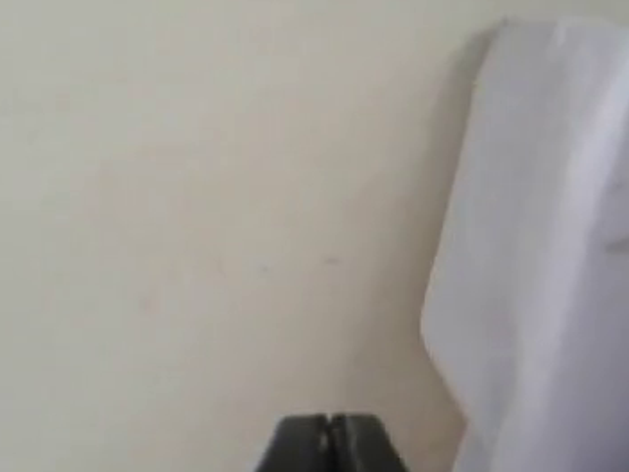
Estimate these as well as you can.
**depth of pixel (11, 428)**
roughly 23.9 cm

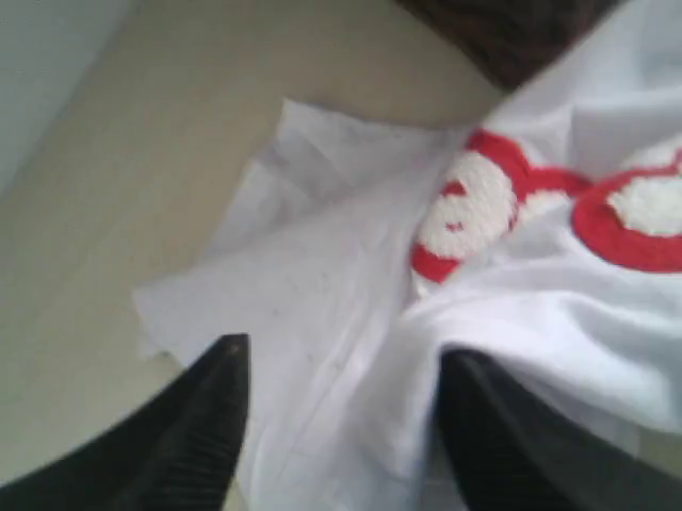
**depth of pixel (196, 176)**
roughly 33.4 cm

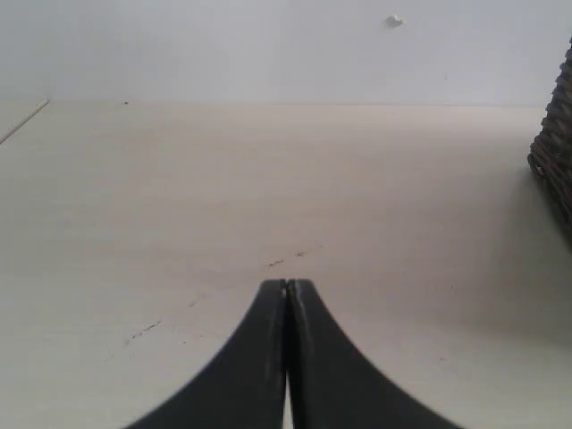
**depth of pixel (291, 168)**
roughly 52.1 cm

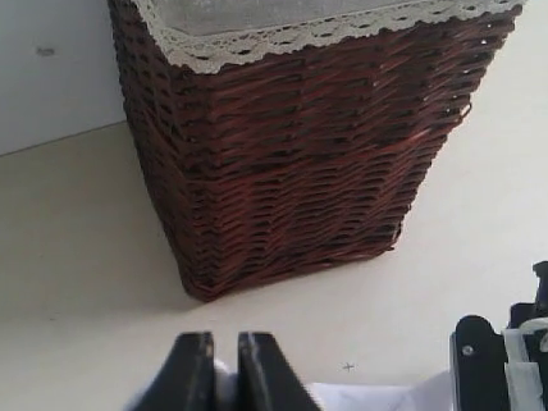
**depth of pixel (364, 58)**
roughly 37.7 cm

